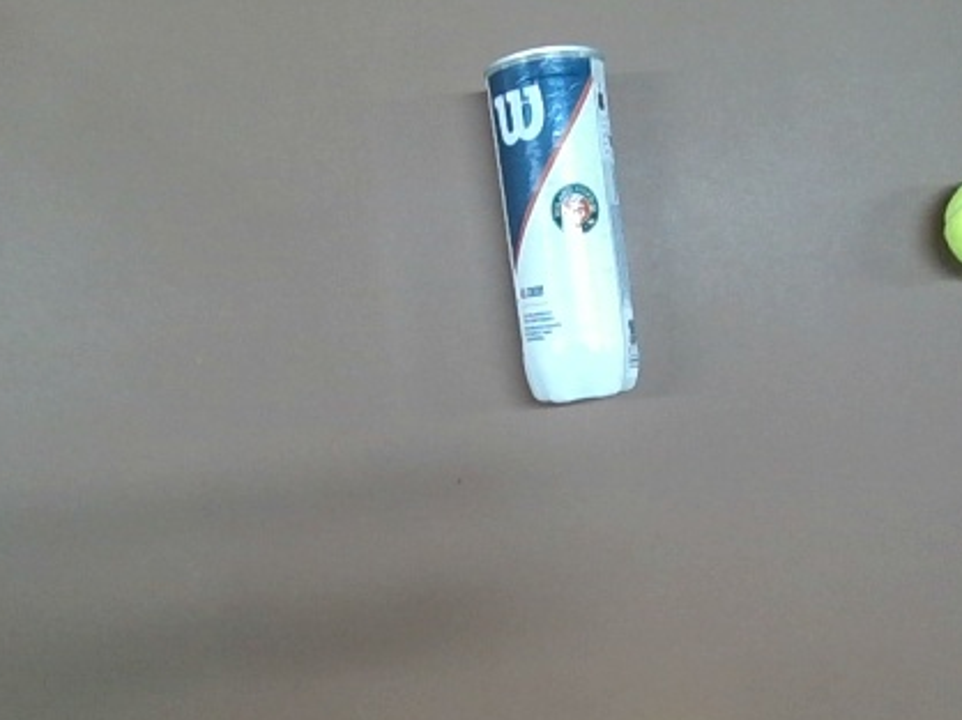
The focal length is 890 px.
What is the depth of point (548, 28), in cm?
58.4
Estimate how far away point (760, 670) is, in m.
0.660
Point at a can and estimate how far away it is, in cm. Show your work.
Position in the image: (548, 90)
Endpoints: (541, 47), (584, 398)
Apparent size = sqrt((584 - 541)^2 + (398 - 47)^2) = 354 px
Actual size: about 20.8 cm
Depth = focal length * actual size / apparent size = 890 * 20.8 / 354 = 52.3 cm
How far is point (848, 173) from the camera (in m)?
0.601
